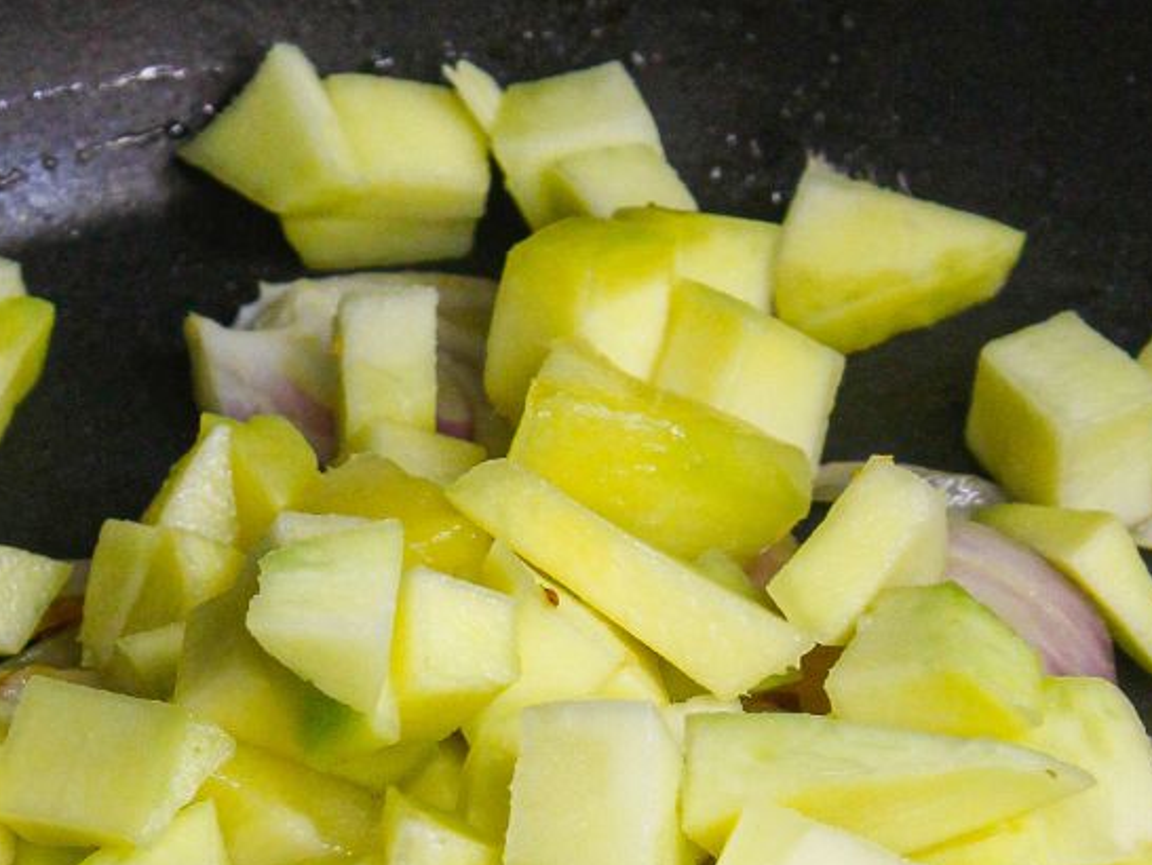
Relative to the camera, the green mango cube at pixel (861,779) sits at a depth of 43.8 cm.
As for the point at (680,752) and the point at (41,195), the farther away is the point at (41,195).
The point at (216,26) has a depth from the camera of 54.8 cm.
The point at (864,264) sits 51.6 cm from the camera.
